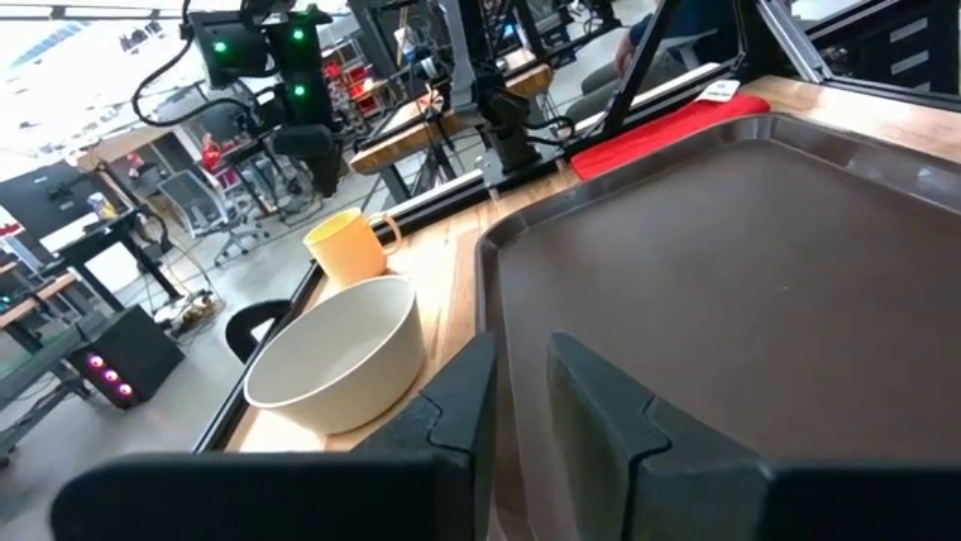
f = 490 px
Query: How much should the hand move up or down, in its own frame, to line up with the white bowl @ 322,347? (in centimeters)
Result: down: 18.6
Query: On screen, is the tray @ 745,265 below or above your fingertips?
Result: Above.
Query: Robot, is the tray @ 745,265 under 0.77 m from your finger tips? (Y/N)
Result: Y.
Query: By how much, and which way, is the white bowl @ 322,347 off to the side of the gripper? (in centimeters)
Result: left: 17.8
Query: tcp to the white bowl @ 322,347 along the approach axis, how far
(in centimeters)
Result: 34.6
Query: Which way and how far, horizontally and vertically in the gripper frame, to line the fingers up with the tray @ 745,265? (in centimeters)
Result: right: 18.5; down: 6.2
